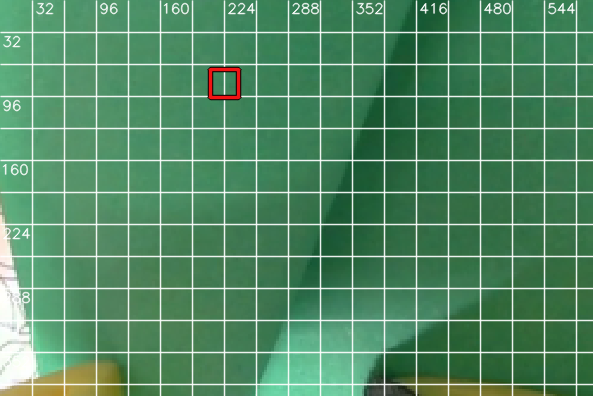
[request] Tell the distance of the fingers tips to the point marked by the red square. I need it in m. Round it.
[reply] 0.05m.
